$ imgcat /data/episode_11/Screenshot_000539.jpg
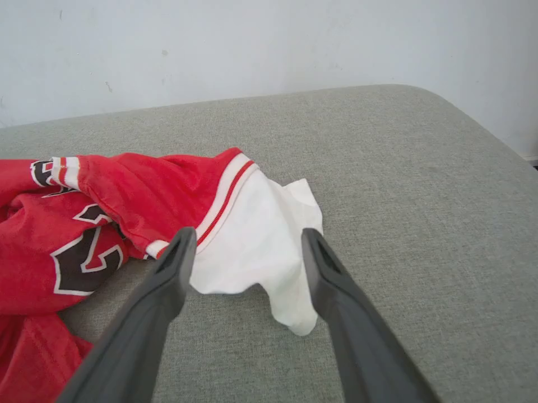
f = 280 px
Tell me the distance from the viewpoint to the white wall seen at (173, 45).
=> ~468 millimeters
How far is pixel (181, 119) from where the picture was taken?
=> ~366 millimeters
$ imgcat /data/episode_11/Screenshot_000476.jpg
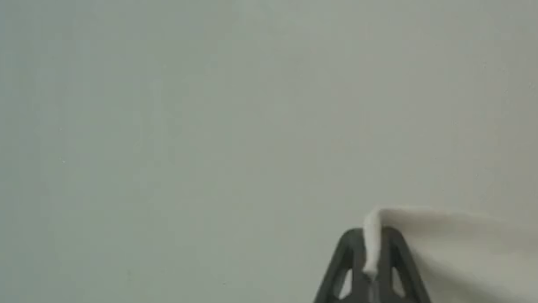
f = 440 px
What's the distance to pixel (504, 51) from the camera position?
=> ~312 millimeters
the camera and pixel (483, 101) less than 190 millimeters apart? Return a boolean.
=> false
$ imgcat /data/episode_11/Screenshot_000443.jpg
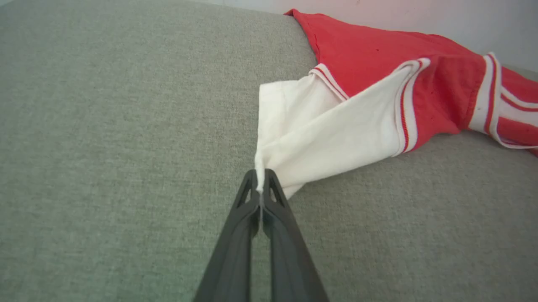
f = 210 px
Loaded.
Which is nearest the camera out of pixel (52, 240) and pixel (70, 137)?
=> pixel (52, 240)
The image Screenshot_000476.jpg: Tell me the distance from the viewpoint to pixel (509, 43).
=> ~311 millimeters
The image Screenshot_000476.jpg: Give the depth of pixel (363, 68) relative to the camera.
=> ~343 millimeters
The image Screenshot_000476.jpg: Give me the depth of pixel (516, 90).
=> ~305 millimeters
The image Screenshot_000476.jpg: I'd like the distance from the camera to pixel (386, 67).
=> ~338 millimeters
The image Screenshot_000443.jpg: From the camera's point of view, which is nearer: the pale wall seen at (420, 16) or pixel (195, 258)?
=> pixel (195, 258)
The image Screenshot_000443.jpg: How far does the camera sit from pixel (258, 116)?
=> ~162 millimeters
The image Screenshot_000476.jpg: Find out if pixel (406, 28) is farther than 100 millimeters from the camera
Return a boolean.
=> true
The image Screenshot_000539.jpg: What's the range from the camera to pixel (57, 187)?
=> ~176 millimeters
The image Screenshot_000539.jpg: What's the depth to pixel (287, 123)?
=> ~345 millimeters
